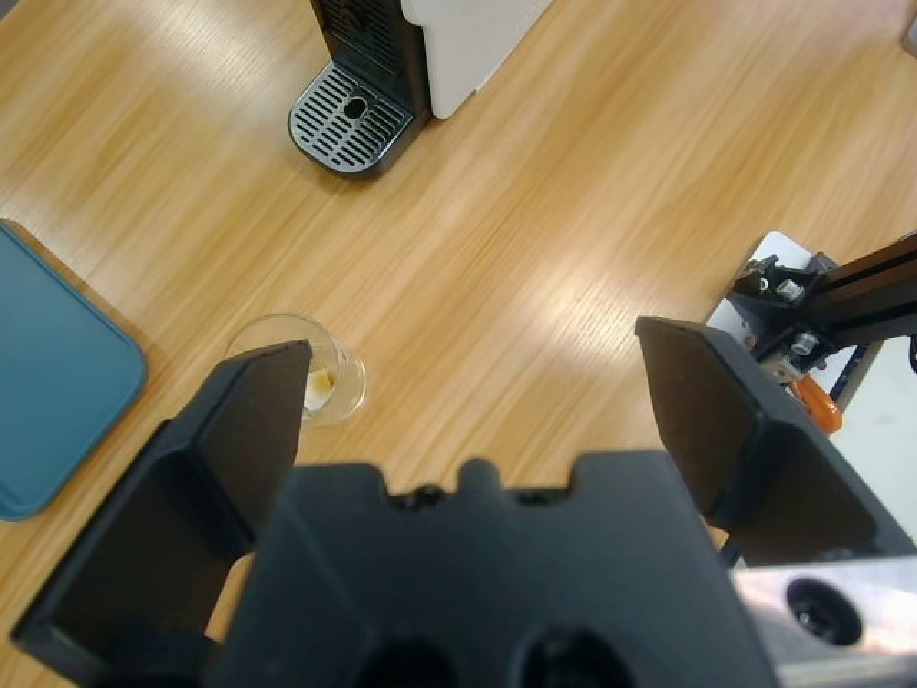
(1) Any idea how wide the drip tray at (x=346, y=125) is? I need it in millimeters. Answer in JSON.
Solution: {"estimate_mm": 83}
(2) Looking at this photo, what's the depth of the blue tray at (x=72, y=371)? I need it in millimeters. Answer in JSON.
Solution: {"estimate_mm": 332}
